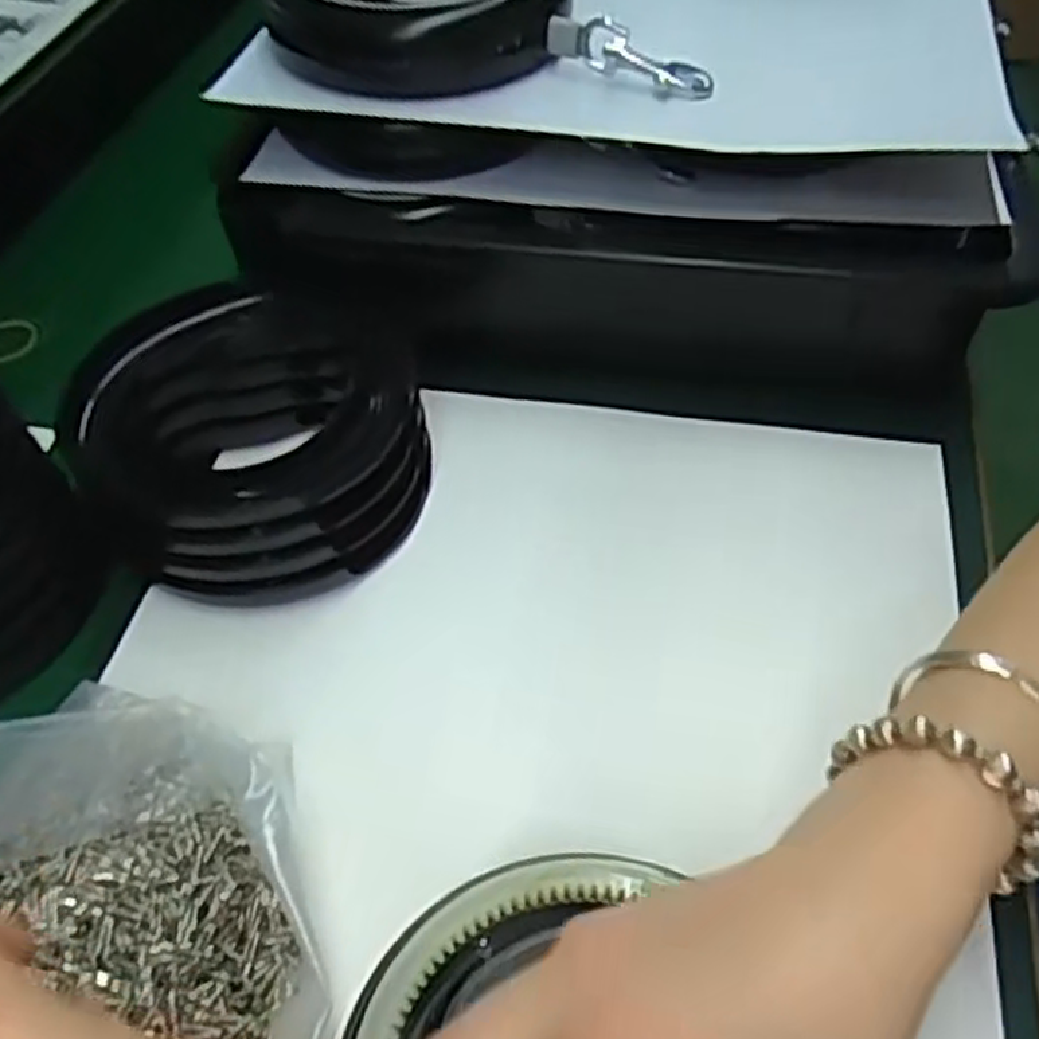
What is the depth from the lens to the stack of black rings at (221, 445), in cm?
40.8
